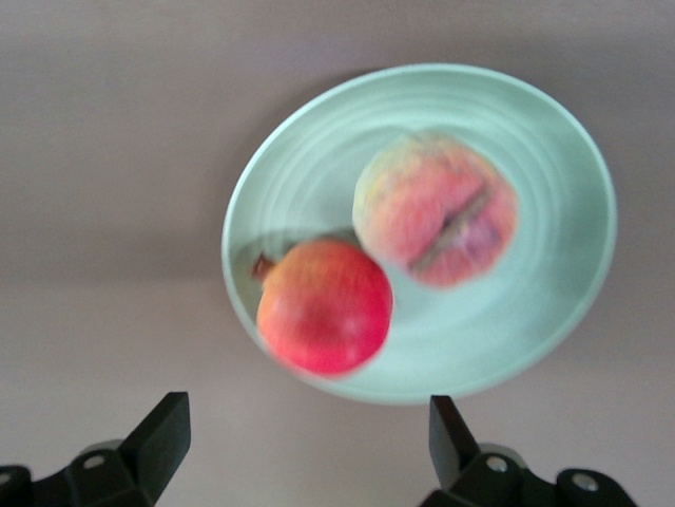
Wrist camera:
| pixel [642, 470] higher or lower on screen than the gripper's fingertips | lower |
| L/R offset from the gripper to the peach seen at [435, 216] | 5.3 cm right |
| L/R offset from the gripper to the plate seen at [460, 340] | 9.8 cm right |
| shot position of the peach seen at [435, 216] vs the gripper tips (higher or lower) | higher |
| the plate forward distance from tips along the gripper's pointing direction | 12.8 cm |
